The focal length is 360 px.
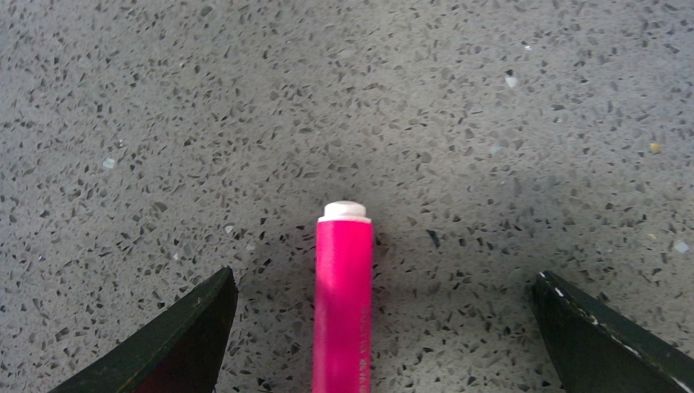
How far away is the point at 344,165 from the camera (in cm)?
11.5

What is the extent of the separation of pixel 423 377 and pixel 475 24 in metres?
0.11

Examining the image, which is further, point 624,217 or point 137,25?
point 137,25

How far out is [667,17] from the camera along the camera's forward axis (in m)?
0.12

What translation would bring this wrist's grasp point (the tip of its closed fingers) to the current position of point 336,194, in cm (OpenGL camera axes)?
(-1.2, 2.4, -1.3)

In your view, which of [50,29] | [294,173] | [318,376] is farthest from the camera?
[50,29]

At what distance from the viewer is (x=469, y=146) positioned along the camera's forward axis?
11.3 cm

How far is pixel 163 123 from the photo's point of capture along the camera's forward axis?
0.12m

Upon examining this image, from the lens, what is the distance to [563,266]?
0.338ft

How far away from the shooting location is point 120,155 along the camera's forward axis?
0.12 metres

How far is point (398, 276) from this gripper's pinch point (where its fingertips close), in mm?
9

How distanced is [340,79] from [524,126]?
61 millimetres

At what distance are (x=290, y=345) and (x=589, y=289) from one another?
8.7 centimetres

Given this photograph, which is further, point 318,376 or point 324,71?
point 324,71

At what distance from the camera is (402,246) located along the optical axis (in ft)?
0.35

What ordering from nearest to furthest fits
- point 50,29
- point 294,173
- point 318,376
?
point 318,376 → point 294,173 → point 50,29

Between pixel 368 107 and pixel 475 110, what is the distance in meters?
0.03

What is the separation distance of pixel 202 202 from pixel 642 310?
0.437 feet

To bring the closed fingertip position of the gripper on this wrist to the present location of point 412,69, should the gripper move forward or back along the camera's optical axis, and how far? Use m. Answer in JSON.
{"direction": "forward", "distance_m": 0.019}

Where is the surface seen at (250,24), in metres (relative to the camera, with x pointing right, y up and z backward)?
(-0.036, 0.062, -0.129)

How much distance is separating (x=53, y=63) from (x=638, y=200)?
203 millimetres

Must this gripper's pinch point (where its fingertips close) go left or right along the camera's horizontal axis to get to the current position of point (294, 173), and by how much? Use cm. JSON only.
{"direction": "left", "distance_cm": 2.5}

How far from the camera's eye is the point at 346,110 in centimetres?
11.9

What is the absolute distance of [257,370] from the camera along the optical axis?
0.343 ft

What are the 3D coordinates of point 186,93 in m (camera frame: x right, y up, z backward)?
(-0.057, 0.037, -0.125)

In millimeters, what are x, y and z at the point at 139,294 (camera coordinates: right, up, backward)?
(-66, -30, -112)
